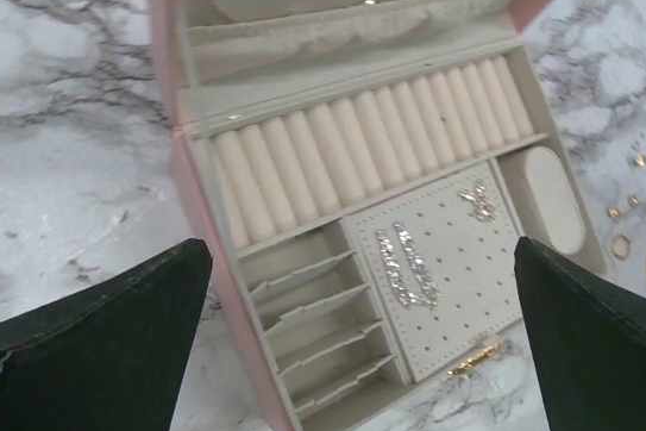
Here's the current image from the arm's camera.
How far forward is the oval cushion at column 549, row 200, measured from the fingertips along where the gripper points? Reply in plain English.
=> 120mm along the approach axis.
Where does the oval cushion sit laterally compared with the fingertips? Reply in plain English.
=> About 112mm to the right.
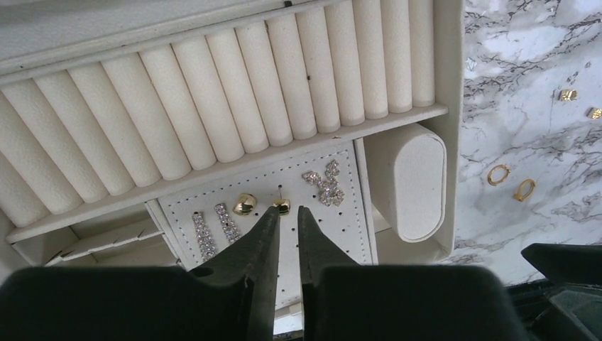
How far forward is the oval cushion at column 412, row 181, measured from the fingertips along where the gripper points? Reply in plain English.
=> 22mm along the approach axis.
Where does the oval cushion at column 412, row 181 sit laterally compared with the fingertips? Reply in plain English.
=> About 66mm to the right.
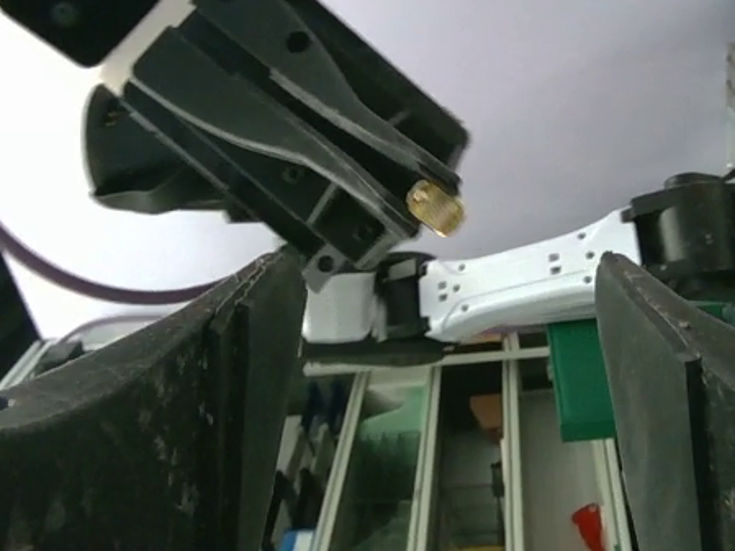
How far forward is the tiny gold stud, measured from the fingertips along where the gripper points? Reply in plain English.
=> 22mm along the approach axis.
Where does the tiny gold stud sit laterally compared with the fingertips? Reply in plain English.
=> About 3mm to the left.
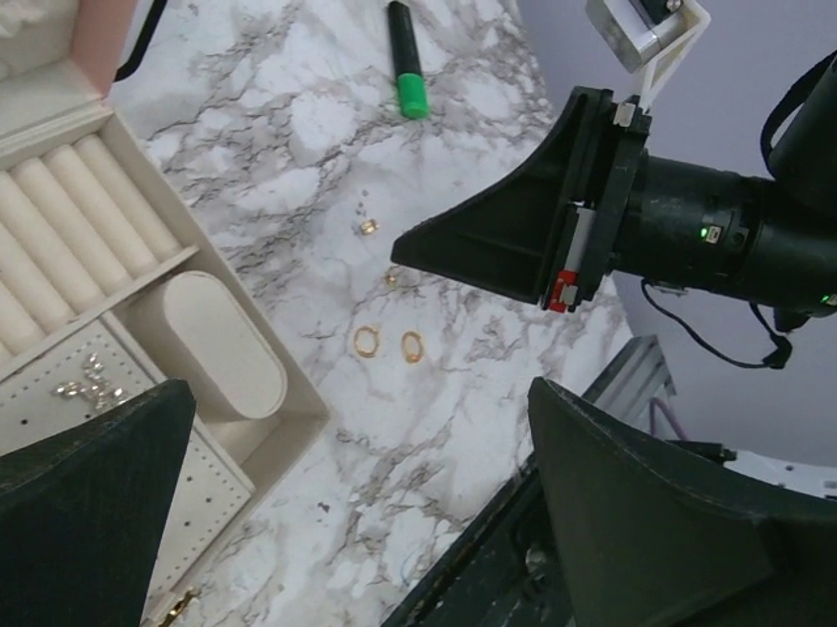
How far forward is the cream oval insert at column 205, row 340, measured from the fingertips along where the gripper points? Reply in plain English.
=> 63mm along the approach axis.
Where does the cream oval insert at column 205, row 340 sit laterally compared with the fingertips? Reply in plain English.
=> About 67mm to the left.
